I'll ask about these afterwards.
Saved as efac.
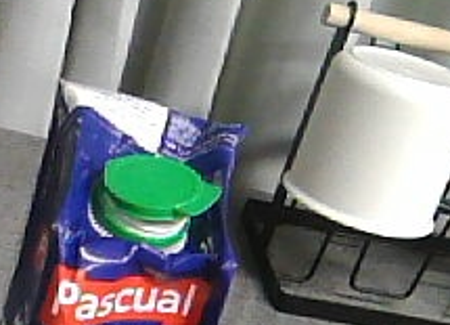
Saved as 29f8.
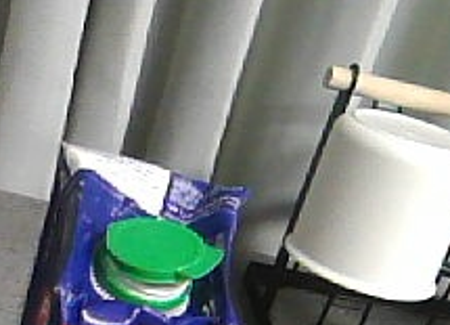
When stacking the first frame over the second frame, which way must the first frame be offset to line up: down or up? down
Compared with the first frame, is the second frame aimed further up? yes
